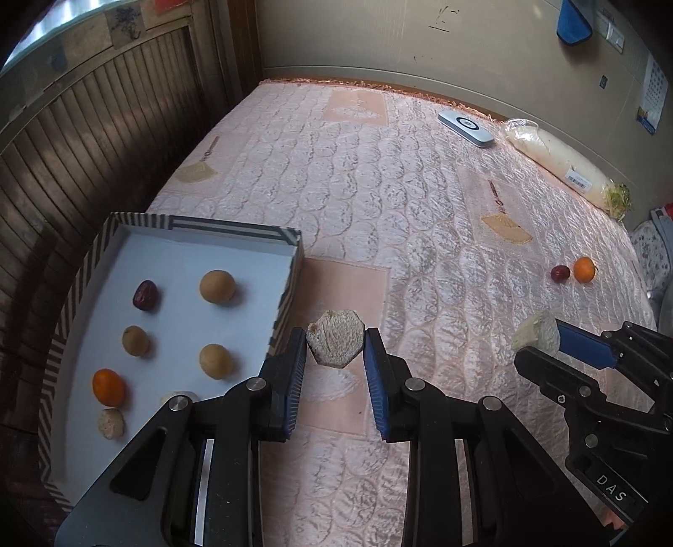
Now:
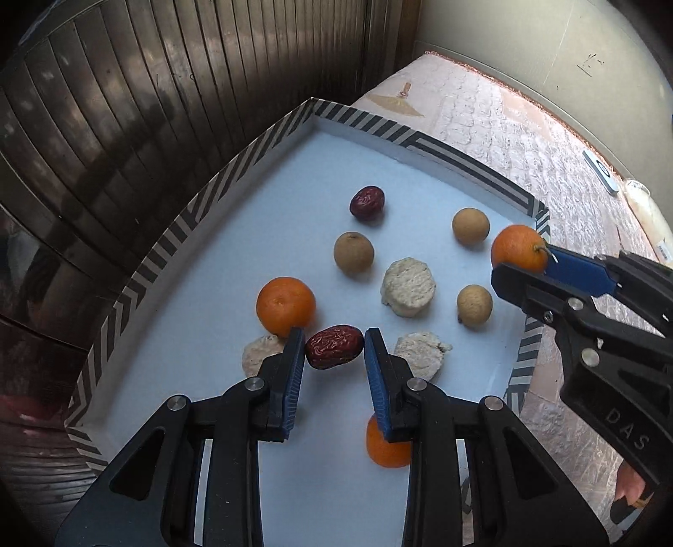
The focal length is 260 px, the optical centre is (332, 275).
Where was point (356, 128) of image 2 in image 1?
[143, 226]
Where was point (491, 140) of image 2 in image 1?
[287, 163]
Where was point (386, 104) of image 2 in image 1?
[186, 176]
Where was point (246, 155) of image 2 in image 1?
[77, 282]
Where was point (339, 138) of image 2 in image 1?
[142, 235]
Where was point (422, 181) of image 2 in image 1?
[193, 253]
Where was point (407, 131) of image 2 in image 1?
[164, 218]
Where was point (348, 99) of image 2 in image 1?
hidden
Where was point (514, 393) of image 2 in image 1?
hidden
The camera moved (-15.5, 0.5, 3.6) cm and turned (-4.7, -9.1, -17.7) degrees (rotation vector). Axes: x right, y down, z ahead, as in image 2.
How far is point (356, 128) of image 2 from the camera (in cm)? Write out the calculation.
Match in image 1: (143, 226)
Lens distortion: too large to triangulate
Estimated depth ~ 19.8 cm
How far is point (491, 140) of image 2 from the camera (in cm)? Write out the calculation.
Match in image 1: (287, 163)
Lens distortion: too large to triangulate
Estimated depth ~ 24.0 cm
